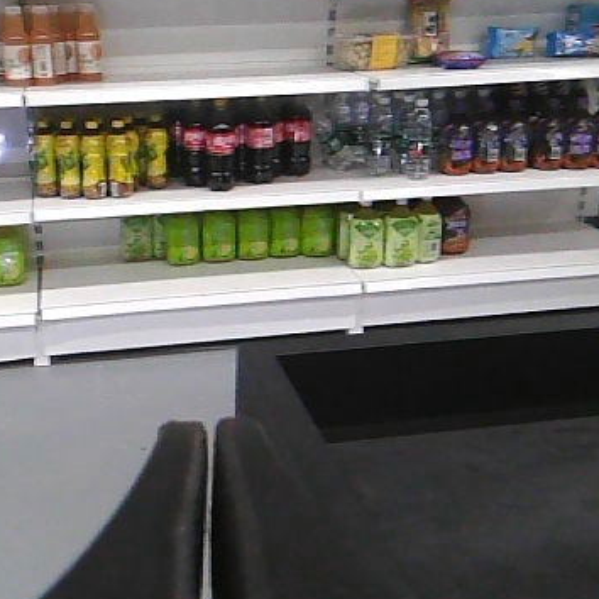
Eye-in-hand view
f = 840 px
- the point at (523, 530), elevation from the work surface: 0.0cm
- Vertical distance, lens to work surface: 36.7cm
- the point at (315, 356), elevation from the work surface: 6.1cm
